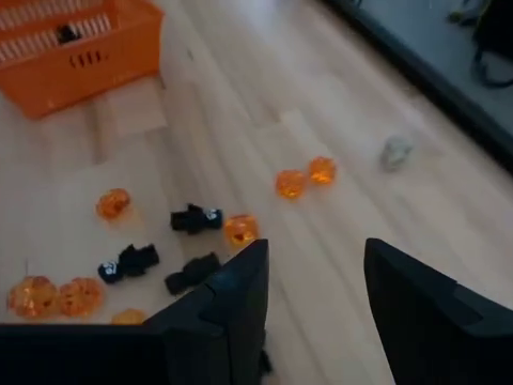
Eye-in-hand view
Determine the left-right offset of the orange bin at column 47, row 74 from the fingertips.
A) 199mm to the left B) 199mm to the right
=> A
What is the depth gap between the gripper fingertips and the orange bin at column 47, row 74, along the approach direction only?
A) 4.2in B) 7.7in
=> B
